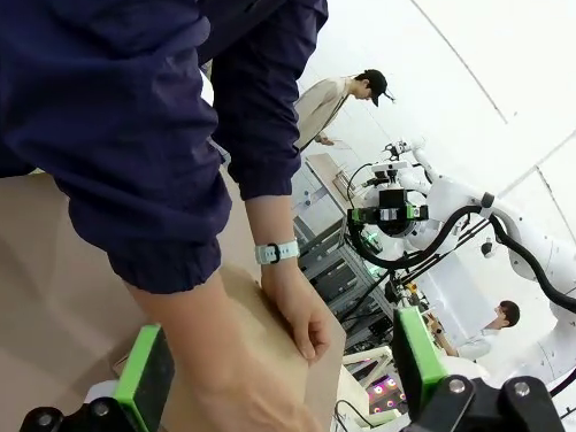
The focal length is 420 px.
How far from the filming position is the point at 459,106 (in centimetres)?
375.4

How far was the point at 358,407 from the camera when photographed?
4.309ft

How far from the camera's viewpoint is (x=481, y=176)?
3827 millimetres

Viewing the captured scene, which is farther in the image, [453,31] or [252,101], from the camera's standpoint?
[453,31]

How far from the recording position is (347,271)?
2.724m

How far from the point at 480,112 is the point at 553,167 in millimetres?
959

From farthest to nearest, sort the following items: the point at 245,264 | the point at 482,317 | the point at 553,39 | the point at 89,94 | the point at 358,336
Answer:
the point at 553,39 → the point at 358,336 → the point at 482,317 → the point at 245,264 → the point at 89,94

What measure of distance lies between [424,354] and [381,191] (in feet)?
2.398

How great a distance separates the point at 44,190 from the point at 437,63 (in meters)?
3.994

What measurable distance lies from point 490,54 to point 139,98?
4189 millimetres

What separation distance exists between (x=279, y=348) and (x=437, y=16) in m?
4.016

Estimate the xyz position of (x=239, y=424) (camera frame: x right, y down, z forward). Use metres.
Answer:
(-0.043, 0.192, 0.351)

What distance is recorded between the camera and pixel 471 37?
357.2 cm

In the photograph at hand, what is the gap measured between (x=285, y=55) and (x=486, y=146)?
3.770 meters

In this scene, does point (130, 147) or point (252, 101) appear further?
point (252, 101)

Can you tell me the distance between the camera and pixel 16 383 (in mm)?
282

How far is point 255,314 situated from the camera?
1.933 ft

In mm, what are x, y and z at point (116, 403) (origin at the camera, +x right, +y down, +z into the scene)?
(-46, 51, 99)

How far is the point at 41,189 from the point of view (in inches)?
17.72

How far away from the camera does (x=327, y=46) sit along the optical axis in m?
3.920

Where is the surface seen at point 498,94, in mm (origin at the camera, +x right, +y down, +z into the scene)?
(2065, -1171, 3619)

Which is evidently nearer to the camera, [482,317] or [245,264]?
[245,264]

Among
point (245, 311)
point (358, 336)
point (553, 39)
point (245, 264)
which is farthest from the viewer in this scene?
point (553, 39)
